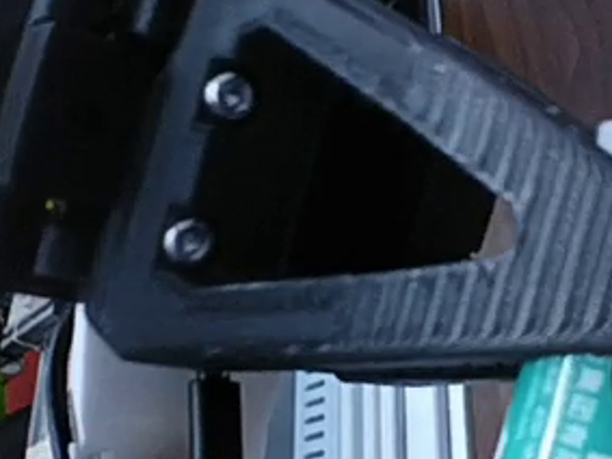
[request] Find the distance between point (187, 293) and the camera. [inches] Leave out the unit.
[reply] 3.9
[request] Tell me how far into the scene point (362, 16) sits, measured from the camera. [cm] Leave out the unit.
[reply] 8.6
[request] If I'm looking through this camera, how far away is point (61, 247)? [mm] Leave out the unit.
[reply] 115
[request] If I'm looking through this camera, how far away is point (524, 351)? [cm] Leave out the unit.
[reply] 6.9
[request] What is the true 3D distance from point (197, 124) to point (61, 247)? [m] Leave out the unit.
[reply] 0.032
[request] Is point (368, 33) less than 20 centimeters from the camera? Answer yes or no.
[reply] Yes
